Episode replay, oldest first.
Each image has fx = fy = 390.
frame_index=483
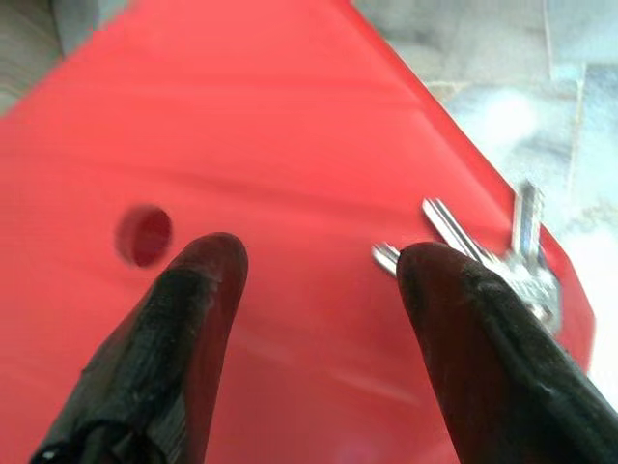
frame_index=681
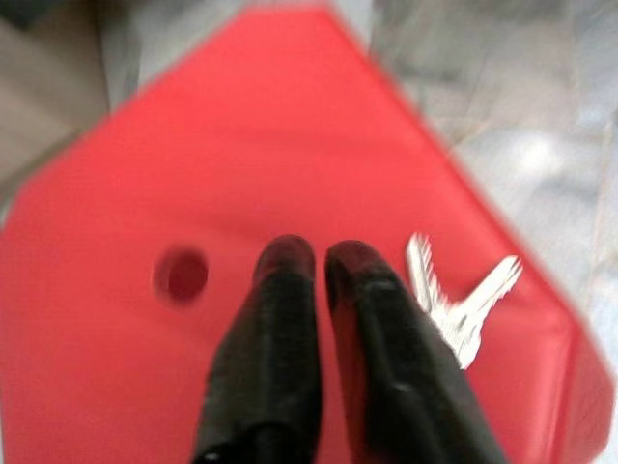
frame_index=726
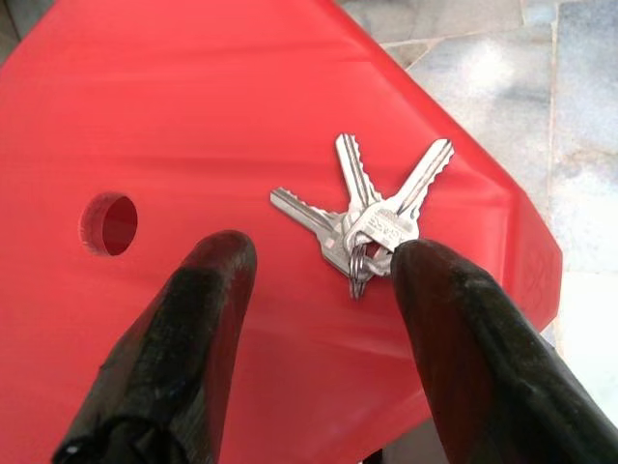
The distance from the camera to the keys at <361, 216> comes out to 12.5cm.
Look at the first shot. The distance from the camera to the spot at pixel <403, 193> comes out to 13.5cm.
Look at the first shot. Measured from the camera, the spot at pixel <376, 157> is 14.2cm away.
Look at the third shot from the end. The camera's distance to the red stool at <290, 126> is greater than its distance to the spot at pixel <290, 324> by 3.0cm.
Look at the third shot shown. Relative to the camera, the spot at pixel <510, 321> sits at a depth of 6.1cm.
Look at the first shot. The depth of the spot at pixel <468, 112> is 57.0cm.
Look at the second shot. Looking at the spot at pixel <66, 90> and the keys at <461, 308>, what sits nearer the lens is the keys at <461, 308>.
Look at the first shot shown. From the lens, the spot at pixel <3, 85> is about 74.3cm away.
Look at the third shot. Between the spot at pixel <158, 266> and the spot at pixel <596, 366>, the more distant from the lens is the spot at pixel <596, 366>.
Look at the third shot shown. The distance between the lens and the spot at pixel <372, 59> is 14.3cm.
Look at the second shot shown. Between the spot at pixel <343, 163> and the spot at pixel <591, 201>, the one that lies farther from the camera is the spot at pixel <591, 201>.
